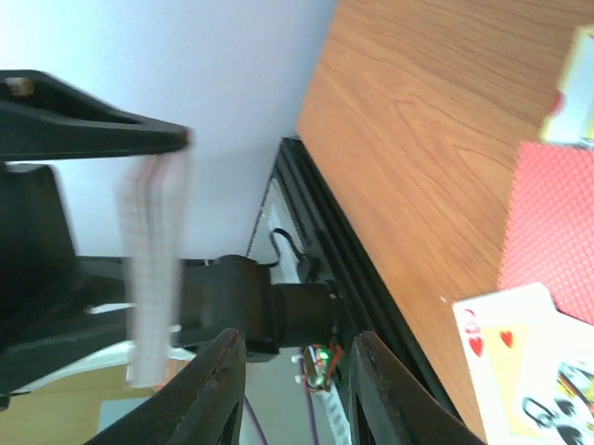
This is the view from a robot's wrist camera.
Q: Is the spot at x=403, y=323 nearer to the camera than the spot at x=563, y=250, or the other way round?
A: spot at x=563, y=250
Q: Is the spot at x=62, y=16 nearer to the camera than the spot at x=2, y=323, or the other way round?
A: spot at x=2, y=323
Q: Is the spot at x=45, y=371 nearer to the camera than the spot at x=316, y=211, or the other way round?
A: spot at x=45, y=371
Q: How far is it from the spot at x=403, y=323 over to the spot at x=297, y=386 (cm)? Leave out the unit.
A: 21.9
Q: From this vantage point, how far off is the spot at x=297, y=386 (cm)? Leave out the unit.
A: 45.0
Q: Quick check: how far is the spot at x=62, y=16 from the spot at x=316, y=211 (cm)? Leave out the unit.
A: 36.3
